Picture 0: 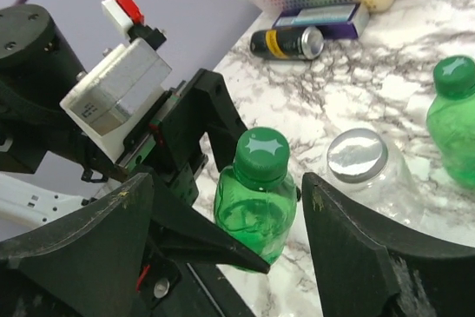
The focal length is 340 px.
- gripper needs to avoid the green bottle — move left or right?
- Left.
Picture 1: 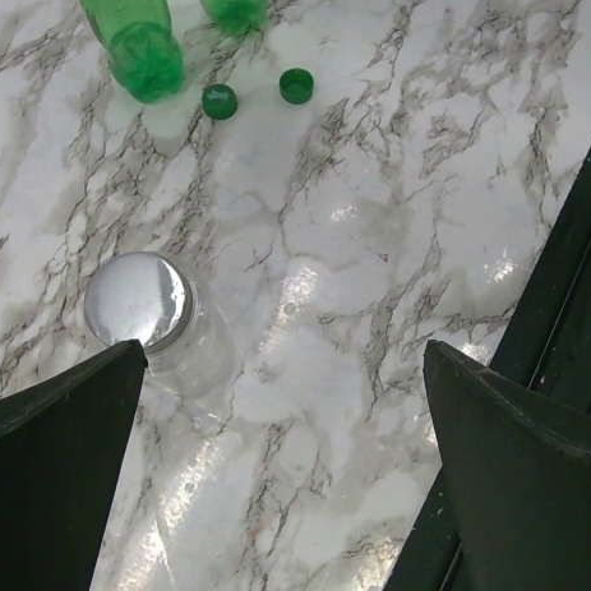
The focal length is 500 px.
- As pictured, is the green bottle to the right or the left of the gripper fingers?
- Left.
